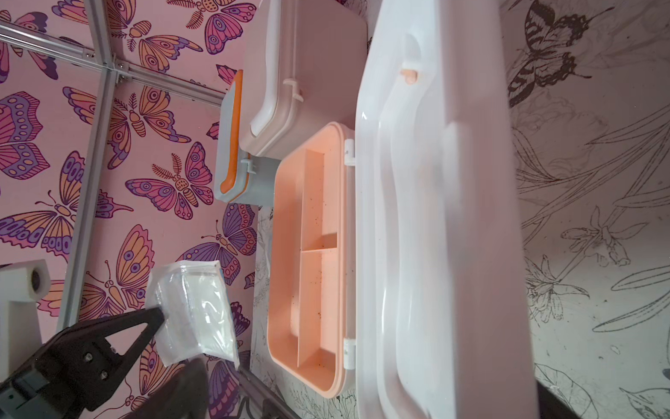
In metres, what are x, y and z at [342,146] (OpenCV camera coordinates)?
(0.006, -0.050, 0.244)

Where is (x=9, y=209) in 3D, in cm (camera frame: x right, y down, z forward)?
(-69.3, 0.0, 64.6)

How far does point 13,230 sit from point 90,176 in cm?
17.0

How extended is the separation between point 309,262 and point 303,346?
0.077 m

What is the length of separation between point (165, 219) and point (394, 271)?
777mm

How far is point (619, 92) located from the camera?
19.2 centimetres

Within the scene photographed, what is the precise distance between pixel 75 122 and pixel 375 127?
33.15 inches

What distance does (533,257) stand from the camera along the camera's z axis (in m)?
0.228

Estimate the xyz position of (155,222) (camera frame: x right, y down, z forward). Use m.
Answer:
(-0.471, 0.032, 0.782)

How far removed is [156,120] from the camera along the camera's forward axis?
0.819 m

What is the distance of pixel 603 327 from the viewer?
0.613ft

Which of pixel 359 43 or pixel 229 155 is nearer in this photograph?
pixel 359 43

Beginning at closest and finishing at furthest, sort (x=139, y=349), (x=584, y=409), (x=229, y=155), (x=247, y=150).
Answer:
(x=584, y=409) → (x=139, y=349) → (x=247, y=150) → (x=229, y=155)

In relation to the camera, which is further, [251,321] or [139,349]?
[251,321]

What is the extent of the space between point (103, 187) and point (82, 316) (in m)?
0.281

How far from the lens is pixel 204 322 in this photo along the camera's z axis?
0.297 metres

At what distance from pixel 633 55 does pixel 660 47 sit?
0.50 inches

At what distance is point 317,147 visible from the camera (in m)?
0.304

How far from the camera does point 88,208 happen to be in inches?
27.46

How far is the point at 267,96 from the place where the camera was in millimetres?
363

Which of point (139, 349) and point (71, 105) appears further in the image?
point (71, 105)

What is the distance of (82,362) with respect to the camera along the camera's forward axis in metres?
0.269

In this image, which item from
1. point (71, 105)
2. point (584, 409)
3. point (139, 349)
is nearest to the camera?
point (584, 409)
